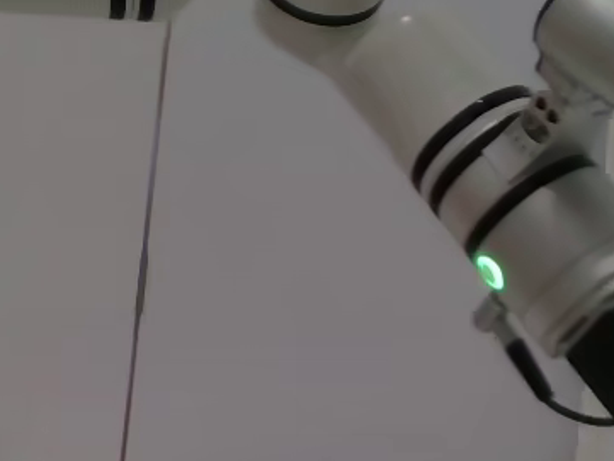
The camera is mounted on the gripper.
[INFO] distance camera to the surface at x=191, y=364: 28.9 in
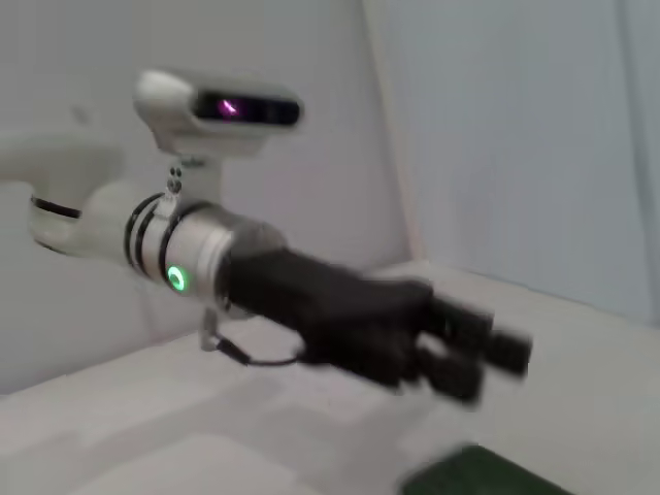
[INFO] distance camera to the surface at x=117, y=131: 27.1 in
